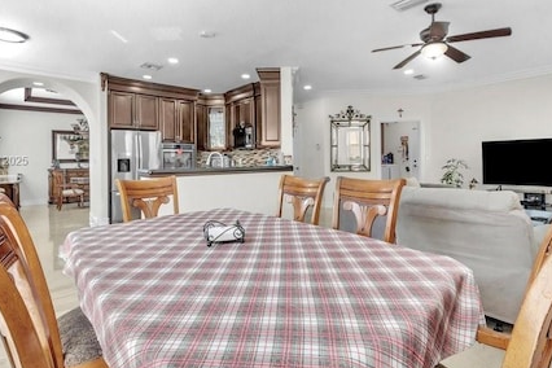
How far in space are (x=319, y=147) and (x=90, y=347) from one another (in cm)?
644

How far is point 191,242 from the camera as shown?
134 cm

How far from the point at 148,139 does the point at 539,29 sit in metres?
5.63

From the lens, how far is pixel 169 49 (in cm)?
406

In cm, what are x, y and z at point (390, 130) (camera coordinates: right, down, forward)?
(325, -156, 934)

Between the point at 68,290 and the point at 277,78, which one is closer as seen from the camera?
the point at 68,290

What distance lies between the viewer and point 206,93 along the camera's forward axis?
6613 mm

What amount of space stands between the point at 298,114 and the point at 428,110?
277 cm

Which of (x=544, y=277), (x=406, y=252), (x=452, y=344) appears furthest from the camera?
(x=406, y=252)

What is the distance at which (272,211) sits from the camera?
13.9ft

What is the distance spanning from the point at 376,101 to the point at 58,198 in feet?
23.5

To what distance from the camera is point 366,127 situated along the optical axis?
7.02 meters

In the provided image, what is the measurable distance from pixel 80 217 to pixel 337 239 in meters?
6.42

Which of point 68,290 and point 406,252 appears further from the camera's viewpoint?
point 68,290

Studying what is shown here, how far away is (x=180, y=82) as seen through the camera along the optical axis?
5751 millimetres

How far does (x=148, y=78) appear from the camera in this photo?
548cm

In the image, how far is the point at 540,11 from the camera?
311 cm

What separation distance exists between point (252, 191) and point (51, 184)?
6.49 meters

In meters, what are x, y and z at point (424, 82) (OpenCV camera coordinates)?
(2.83, -1.96, 6.22)

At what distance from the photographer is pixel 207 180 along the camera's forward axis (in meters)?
3.78

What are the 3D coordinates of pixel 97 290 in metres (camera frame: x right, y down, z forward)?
(-0.46, 0.27, 0.88)

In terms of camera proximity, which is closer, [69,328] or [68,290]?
[69,328]

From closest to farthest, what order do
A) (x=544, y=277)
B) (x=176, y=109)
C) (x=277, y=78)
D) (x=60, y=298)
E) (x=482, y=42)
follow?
(x=544, y=277) < (x=60, y=298) < (x=482, y=42) < (x=277, y=78) < (x=176, y=109)
